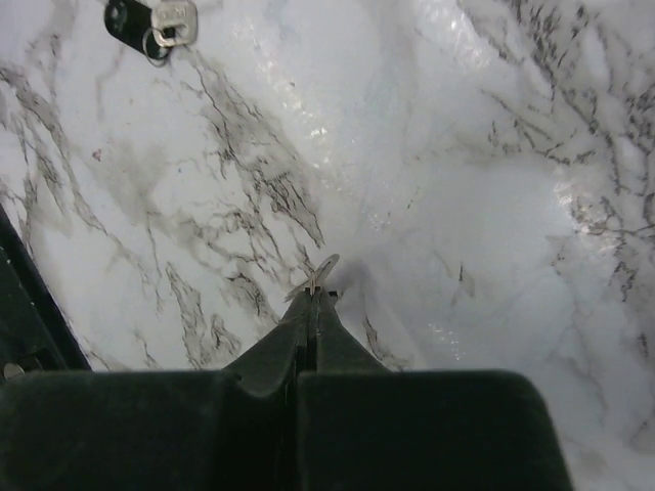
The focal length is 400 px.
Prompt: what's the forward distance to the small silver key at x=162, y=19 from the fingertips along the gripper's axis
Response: 13.7 cm

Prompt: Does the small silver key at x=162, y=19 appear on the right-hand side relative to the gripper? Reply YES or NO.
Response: NO

